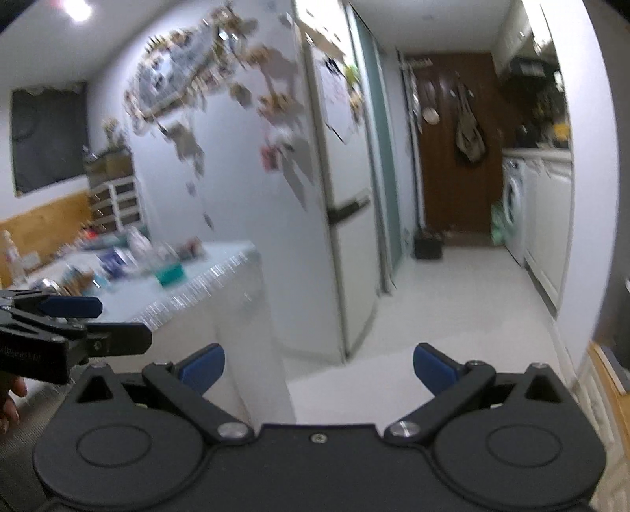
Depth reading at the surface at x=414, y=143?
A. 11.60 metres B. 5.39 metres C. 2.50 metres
C.
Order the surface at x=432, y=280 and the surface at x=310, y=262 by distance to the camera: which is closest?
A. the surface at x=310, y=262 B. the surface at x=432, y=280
A.
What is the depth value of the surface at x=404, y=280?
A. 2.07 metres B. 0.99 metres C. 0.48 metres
A.
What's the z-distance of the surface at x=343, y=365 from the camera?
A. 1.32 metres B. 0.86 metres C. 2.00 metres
A.
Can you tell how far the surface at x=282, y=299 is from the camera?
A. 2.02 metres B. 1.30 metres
B.
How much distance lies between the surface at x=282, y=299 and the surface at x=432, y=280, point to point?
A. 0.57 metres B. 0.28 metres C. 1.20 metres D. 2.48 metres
C.
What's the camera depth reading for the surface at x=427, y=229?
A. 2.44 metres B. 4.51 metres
A.
